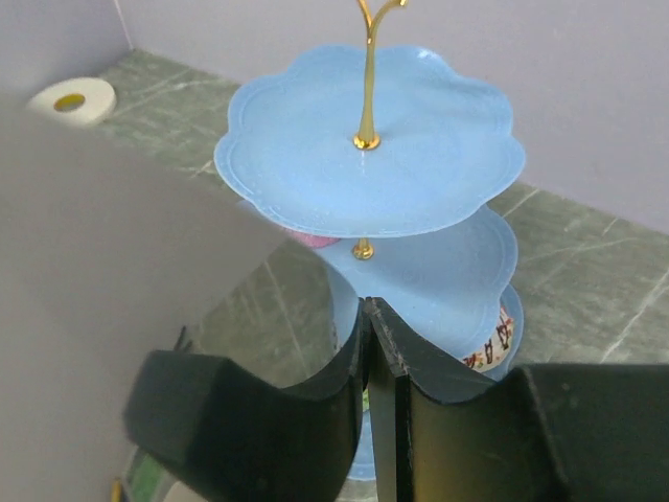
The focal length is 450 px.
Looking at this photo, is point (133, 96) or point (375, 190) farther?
point (133, 96)

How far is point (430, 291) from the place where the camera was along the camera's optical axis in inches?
11.94

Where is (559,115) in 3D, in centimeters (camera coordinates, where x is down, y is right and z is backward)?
(-13.0, 21.6, -43.5)

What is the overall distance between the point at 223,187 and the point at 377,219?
0.348 meters

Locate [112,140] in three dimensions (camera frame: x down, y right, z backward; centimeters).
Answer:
(-14.1, -28.5, -57.5)

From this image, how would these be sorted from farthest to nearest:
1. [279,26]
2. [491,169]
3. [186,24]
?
[186,24], [279,26], [491,169]

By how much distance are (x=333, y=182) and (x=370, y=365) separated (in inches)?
5.09

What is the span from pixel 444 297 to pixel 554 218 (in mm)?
238

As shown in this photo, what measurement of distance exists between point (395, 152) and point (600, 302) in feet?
0.934

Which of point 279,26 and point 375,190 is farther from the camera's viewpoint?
point 279,26

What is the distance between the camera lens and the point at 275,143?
0.243 m

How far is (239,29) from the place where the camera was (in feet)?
1.898

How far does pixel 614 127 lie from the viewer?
41.5 centimetres

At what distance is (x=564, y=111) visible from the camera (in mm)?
428

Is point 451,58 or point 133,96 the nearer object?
point 451,58

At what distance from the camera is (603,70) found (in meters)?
0.389

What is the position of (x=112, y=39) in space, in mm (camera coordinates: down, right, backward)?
(-329, -345, -694)

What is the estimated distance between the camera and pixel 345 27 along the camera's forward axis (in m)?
0.494

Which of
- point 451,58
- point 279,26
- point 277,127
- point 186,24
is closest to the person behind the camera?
point 277,127

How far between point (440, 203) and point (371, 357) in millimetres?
115

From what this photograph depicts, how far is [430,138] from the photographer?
0.794 feet

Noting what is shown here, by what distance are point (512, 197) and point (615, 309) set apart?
15.0 centimetres

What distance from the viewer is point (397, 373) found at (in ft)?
0.281
